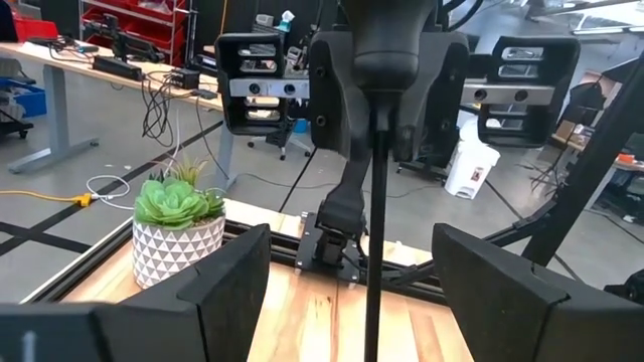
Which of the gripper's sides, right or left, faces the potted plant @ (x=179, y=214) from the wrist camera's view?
left

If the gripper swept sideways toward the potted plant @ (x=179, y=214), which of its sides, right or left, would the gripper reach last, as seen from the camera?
left

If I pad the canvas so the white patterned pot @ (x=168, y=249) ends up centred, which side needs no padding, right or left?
right

